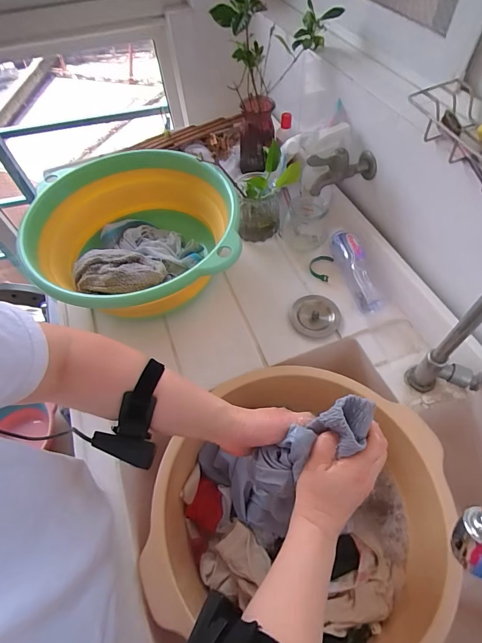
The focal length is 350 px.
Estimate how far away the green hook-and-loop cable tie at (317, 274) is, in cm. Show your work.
Edge pixels: (328, 255), (321, 281)
True size ≈ 5.2 cm
Size in pixels = √((328 - 321)² + (281 - 255)²) = 27 px
Distance = focal length · true size / size in pixels = 350 · 5.2 / 27 = 67.4 cm
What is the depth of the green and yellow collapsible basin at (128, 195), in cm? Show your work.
Edge pixels: (16, 240), (241, 240)
True size ≈ 40.5 cm
Size in pixels = 241 - 16 = 225 px
Distance = focal length · true size / size in pixels = 350 · 40.5 / 225 = 63.0 cm
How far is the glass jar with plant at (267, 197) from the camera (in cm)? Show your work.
Edge pixels: (285, 145), (245, 240)
True size ≈ 20.4 cm
Size in pixels = √((285 - 245)² + (240 - 145)²) = 103 px
Distance = focal length · true size / size in pixels = 350 · 20.4 / 103 = 69.3 cm
